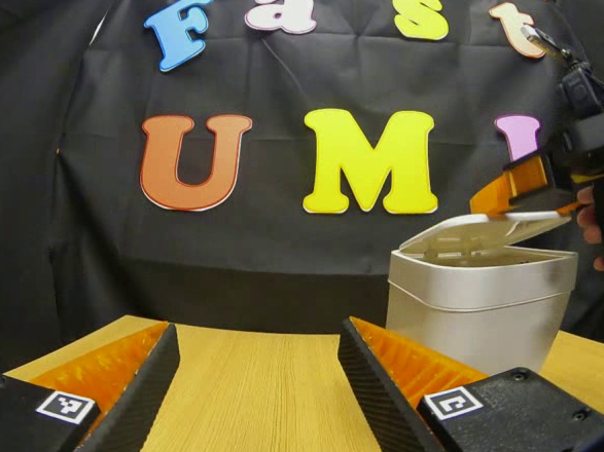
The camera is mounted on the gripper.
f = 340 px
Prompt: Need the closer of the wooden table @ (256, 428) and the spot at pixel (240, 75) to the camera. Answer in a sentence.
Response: The closer one is the wooden table @ (256, 428).

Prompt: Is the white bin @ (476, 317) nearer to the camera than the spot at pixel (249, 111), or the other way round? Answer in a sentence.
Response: The closer one is the white bin @ (476, 317).

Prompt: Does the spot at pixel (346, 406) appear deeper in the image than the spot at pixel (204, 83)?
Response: no

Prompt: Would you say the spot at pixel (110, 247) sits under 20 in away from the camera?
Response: no

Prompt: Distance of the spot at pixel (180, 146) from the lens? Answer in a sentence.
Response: The camera is 31.4 in from the spot at pixel (180, 146).

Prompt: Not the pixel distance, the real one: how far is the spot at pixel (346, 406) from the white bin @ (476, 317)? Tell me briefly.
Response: approx 11.0 in

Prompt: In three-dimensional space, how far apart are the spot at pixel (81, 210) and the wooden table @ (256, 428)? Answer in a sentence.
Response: That's roughly 30.0 in.

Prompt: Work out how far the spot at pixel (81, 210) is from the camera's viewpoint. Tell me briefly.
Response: Approximately 29.7 in.

